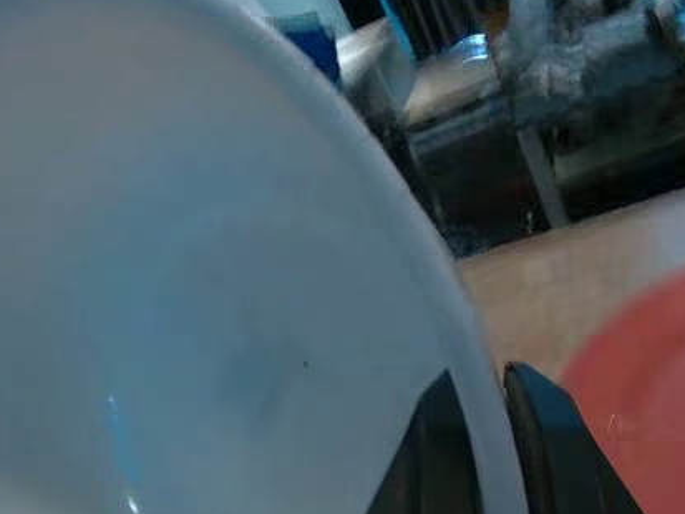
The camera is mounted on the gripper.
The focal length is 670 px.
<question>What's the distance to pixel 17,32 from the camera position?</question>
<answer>10.3 centimeters</answer>
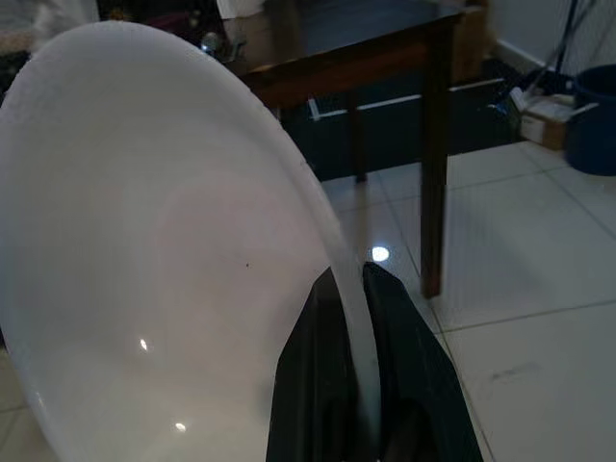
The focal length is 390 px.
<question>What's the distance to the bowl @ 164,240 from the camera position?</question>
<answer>13.6 centimeters</answer>
